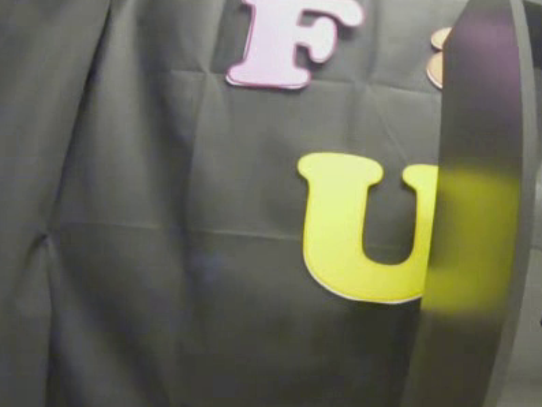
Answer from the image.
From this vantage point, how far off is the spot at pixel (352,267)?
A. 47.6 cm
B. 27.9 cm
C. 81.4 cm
C. 81.4 cm
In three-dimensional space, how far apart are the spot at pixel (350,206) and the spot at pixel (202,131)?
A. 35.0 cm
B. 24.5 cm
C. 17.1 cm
A. 35.0 cm
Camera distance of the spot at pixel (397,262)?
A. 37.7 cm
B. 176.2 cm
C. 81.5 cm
C. 81.5 cm
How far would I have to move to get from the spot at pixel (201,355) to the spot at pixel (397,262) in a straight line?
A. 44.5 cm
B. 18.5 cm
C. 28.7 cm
A. 44.5 cm
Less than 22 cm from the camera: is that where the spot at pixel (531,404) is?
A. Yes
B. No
B. No
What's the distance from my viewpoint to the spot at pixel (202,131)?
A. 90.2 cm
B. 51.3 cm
A. 90.2 cm
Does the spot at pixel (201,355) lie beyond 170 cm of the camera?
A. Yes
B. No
B. No
